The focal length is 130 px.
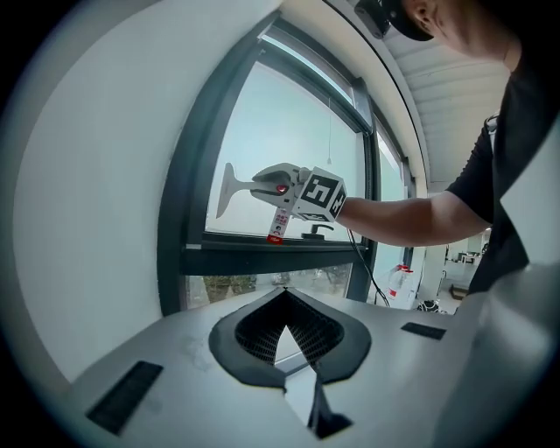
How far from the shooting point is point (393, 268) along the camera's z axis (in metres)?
1.342

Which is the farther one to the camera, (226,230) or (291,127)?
(291,127)

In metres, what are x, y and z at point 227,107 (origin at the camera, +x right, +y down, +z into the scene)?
(-0.143, -0.307, 0.268)

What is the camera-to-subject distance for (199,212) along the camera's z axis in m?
0.259

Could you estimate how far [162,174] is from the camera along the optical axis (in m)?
0.183

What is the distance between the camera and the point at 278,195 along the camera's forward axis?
0.919ft

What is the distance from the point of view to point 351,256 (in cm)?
62.9

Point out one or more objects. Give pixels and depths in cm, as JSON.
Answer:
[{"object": "squeegee", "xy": [228, 188], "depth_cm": 31.0}]

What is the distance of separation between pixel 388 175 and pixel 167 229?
5.727ft

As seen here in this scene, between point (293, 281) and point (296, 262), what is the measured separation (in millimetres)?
140

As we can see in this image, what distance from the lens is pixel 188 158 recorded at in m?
0.216

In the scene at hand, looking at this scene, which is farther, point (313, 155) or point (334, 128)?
point (334, 128)

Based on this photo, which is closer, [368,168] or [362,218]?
[362,218]

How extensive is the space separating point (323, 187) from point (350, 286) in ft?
2.700

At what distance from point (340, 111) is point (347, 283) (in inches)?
40.96

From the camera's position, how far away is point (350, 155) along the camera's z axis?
0.698 m

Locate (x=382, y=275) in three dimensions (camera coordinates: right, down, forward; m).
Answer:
(1.060, 0.552, 1.148)

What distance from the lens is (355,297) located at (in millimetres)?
728
